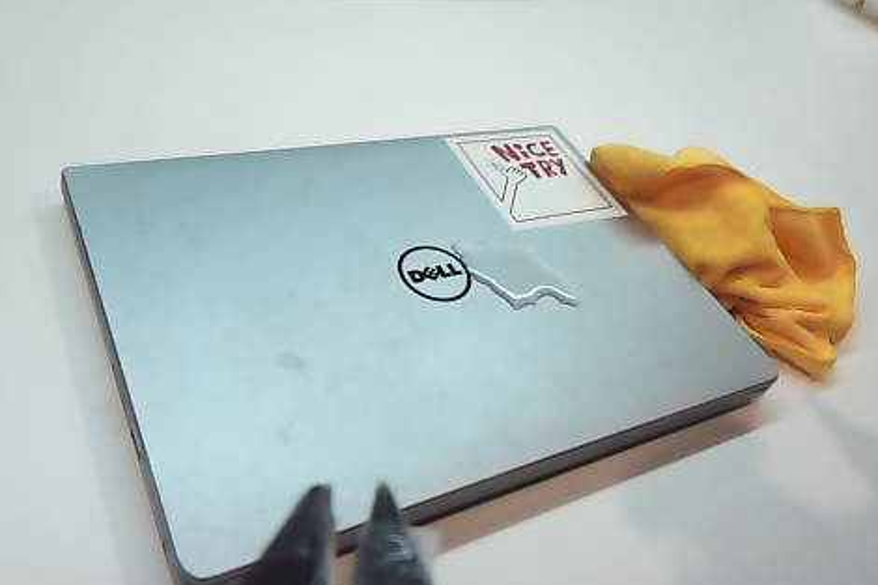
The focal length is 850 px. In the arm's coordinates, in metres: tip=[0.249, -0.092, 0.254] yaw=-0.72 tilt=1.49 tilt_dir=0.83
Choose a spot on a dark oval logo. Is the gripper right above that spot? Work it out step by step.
Dark oval logo: at (434, 275)
Going straight down, the gripper lands: below the picture
Offset right in the picture ≈ 0.052 m
Offset up in the picture ≈ 0.284 m
Picture right, in the arm's axes = (cos(yaw), sin(yaw)) = (cos(-0.72), sin(-0.72)) = (0.752, -0.659)
Picture up, in the arm's axes = (-sin(yaw), cos(yaw)) = (0.659, 0.752)
Move = offset right * picture right + offset up * picture up = 0.052 * (0.752, -0.659) + 0.284 * (0.659, 0.752) = (0.226, 0.179) m
Goal = tip + move = (0.249, -0.092) + (0.226, 0.179) = (0.475, 0.087) m
Length of the move = sqrt(0.226^2 + 0.179^2) = 0.288 m
Lined up (within 0.02 m)? 0.288 >= 0.02, so no
